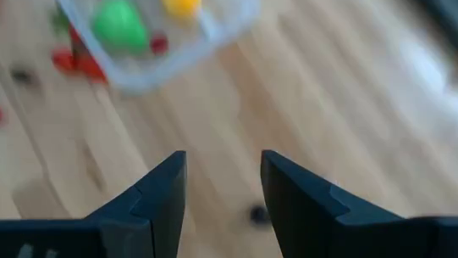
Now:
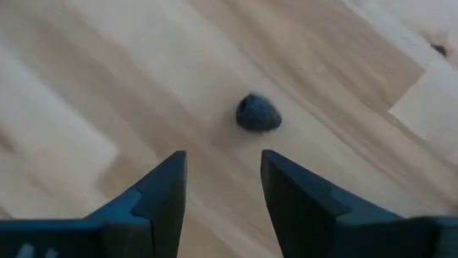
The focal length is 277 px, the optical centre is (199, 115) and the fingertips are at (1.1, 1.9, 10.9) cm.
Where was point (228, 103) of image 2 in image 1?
[247, 204]
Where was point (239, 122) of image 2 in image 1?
[251, 218]
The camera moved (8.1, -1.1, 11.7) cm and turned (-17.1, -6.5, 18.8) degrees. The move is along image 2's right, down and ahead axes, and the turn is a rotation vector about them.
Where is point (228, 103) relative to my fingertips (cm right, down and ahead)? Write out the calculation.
Same point in image 1: (247, 204)
Lens distortion: small
Corrected for the turn = (247, 204) rotated by (17.1, 6.5, -18.8) degrees = (290, 96)
Disparity in x = 290 - 228 = 62 px
Pixels from centre = 290 - 199 = 91 px
Depth = (focal length * move right - pixels from centre * move ahead) / disparity = (277 * 8.1 - 91 * 11.7) / 62 = (2243.7 - 1064.7) / 62 = 1179 / 62 = 19.0 cm
Right of the camera = (x - centre x) * depth / focal length = (228 - 199) * 19.0 / 277 = 2.0 cm
Down from the camera = (y - centre y) * depth / focal length = (103 - 115) * 19.0 / 277 = -0.8 cm
From the fingertips = (right, down, depth) - fingertips = (2.0, -0.8, 19.0) - (1.1, 1.9, 10.9) = (0.9, -2.7, 8.1) cm
If I closed now, would that point be between the fingertips? no
